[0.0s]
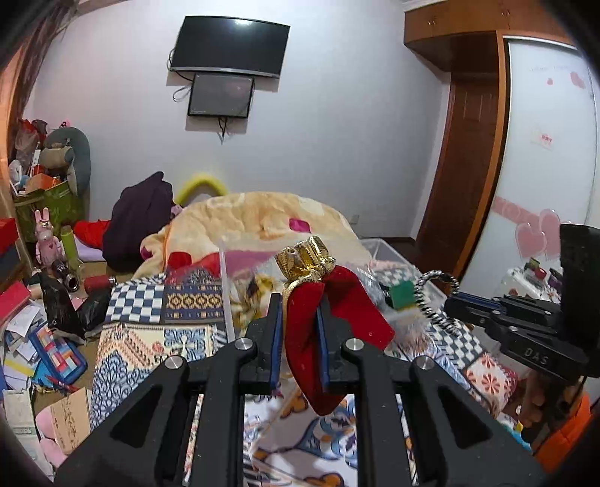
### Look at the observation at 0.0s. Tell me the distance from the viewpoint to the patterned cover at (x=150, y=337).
0.21 m

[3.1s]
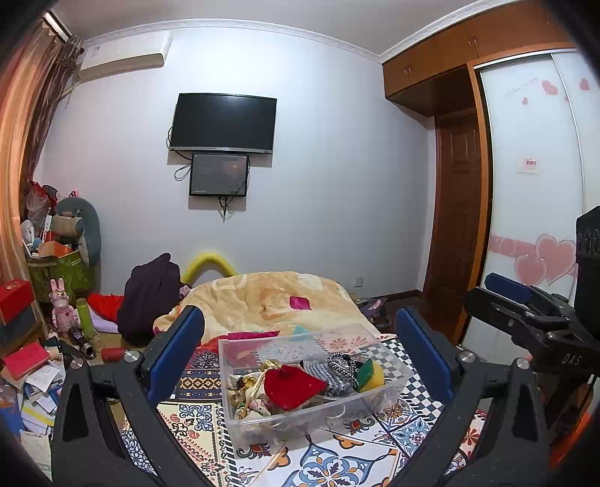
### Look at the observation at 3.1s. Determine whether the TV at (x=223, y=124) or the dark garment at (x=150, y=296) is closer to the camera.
The dark garment

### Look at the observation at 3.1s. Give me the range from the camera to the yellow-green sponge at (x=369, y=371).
0.29 m

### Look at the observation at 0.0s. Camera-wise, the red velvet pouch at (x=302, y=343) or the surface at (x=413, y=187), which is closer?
The red velvet pouch at (x=302, y=343)

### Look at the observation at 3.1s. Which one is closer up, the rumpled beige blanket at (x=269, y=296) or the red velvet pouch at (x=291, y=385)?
The red velvet pouch

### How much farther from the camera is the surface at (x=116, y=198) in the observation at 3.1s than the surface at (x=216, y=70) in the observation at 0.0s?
0.18 m

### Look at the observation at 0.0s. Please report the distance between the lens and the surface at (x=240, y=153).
1.46 m

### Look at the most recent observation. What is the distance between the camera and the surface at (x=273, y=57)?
1.42 m

